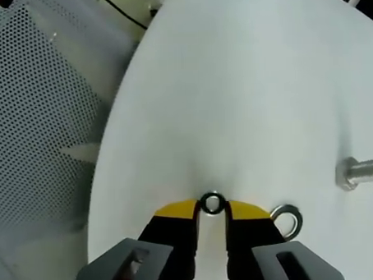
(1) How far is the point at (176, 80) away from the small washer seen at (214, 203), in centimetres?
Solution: roughly 10.6 cm
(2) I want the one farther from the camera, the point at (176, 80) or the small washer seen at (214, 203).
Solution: the point at (176, 80)
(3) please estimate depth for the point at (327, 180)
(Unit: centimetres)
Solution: Maybe 11.4 cm.
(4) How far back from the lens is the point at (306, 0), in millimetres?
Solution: 166 mm from the camera.
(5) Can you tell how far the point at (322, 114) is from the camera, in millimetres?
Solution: I'd say 127 mm.
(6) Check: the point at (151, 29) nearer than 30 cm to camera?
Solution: Yes.
